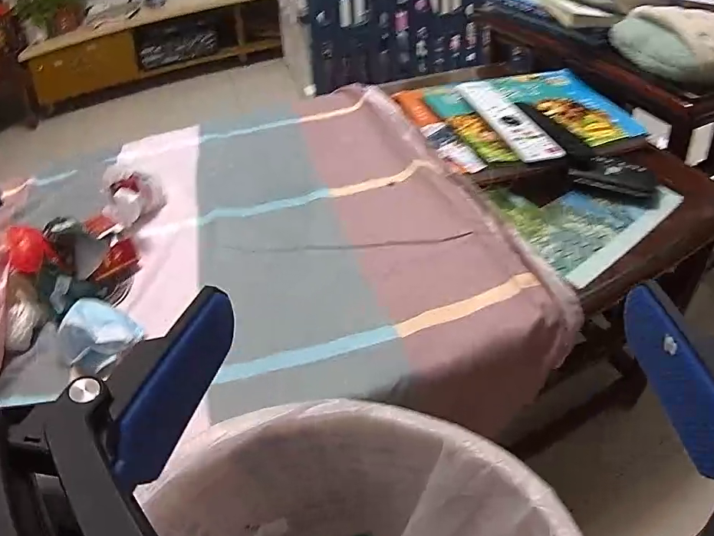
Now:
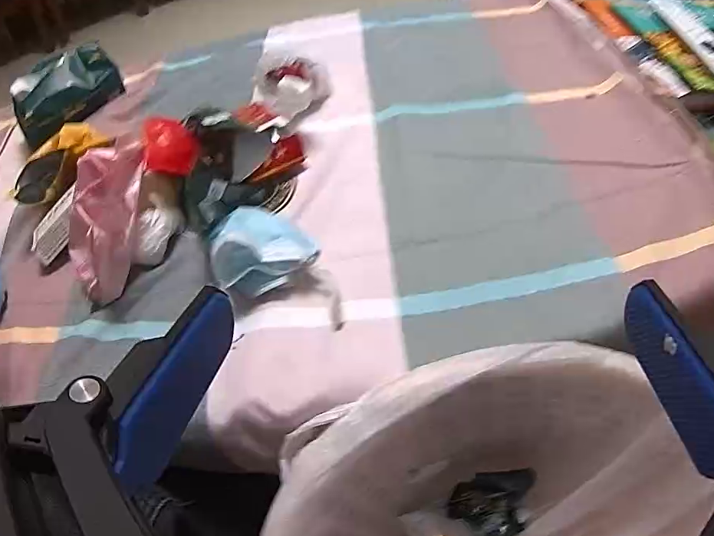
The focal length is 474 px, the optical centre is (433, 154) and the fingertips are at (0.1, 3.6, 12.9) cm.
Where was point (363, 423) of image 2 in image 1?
[174, 472]
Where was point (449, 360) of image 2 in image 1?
[238, 418]
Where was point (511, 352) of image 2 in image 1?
[286, 409]
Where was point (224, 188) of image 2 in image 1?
[69, 284]
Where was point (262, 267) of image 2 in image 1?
[97, 347]
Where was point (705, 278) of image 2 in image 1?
[488, 334]
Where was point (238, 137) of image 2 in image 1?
[79, 241]
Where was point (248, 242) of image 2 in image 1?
[85, 326]
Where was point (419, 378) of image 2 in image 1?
[214, 434]
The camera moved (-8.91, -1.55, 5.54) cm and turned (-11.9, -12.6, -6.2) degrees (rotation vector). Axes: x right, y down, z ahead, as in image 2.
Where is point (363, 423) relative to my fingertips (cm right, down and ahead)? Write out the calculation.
Match in image 1: (174, 472)
Lens distortion: too large to triangulate
Depth by eye ≈ 22.3 cm
Right of the camera ≈ -3.8 cm
Down from the camera ≈ 14.5 cm
From the fingertips = (right, down, depth) - fingertips = (-3.8, 14.5, 22.3) - (0.1, 3.6, 12.9) = (-3.9, 10.9, 9.4) cm
Between the fingers? no
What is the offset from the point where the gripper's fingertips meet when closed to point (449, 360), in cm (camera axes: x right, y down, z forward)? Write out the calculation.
Match in image 1: (238, 418)
Lens distortion: too large to triangulate
Depth by eye ≈ 25.7 cm
Right of the camera ≈ 0.9 cm
Down from the camera ≈ 12.0 cm
From the fingertips = (right, down, depth) - fingertips = (0.9, 12.0, 25.7) - (0.1, 3.6, 12.9) = (0.8, 8.4, 12.8) cm
Between the fingers? no
